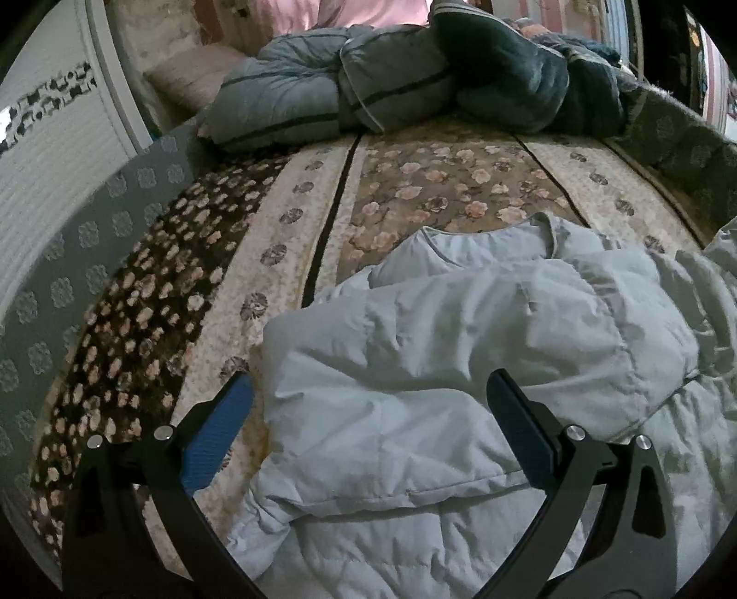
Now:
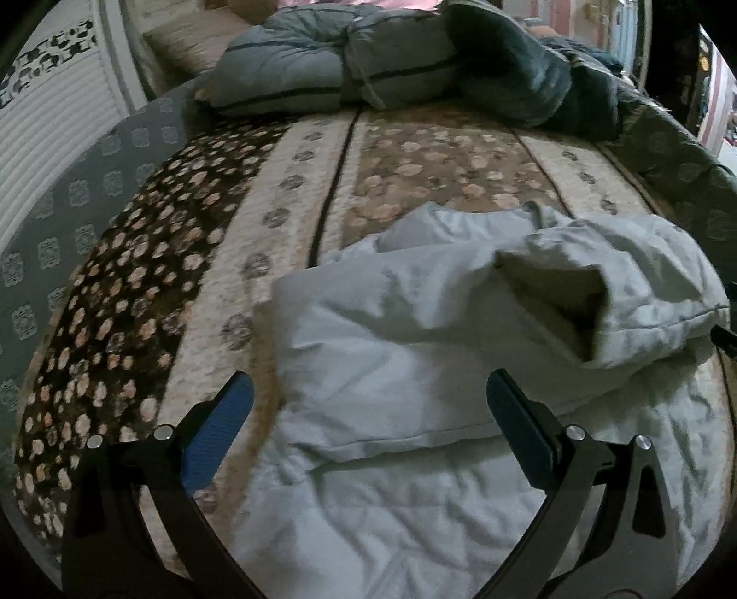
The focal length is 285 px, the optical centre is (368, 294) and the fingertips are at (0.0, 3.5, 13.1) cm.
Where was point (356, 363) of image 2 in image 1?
[338, 414]
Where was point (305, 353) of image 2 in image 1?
[288, 402]
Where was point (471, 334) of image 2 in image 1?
[463, 381]
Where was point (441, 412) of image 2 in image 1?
[427, 468]
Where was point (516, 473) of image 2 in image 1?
[513, 534]
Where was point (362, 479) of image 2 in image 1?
[344, 533]
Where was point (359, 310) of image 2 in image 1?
[341, 358]
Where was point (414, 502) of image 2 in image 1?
[397, 560]
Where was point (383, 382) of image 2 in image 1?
[362, 436]
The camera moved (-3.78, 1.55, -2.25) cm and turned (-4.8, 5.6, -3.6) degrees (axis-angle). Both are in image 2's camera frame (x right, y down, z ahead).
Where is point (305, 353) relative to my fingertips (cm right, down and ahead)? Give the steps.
Same point in image 1: (288, 402)
Lens distortion: too large to triangulate
Estimated depth ≈ 23.5 cm
Right of the camera ≈ -5.4 cm
Down from the camera ≈ 5.0 cm
Offset = (right, down, depth) - fingertips = (-5.4, 5.0, 23.5) - (0.0, 3.5, 13.1) = (-5.4, 1.5, 10.4) cm
Between the fingers? no
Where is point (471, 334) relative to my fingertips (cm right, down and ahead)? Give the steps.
Same point in image 1: (463, 381)
Lens distortion: small
Corrected for the turn = (463, 381) rotated by (4.8, -5.6, 3.6) degrees = (427, 358)
Disparity in x = 427 - 471 = -44 px
Pixels from centre = 427 - 368 = 59 px
Depth = (focal length * move right - pixels from centre * move ahead) / disparity = (285 * (-3.78) - 59 * (-2.25)) / (-44) = (-1077.3 - (-132.75)) / (-44) = -944.55 / (-44) = 21.5 cm
Right of the camera ≈ 8.2 cm
Down from the camera ≈ 3.2 cm
Offset = (right, down, depth) - fingertips = (8.2, 3.2, 21.5) - (0.0, 3.5, 13.1) = (8.2, -0.3, 8.4) cm
Between the fingers? no
